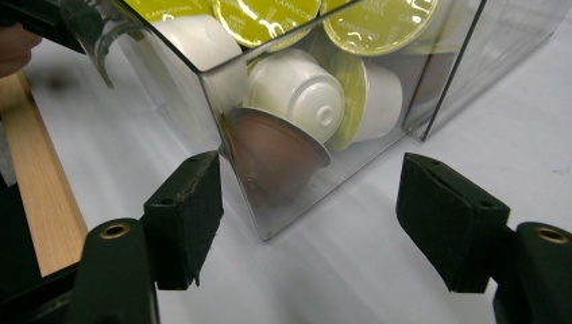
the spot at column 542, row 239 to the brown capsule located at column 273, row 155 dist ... 85 mm
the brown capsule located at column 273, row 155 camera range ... 119 mm
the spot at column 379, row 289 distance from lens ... 130 mm
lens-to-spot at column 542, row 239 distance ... 64 mm
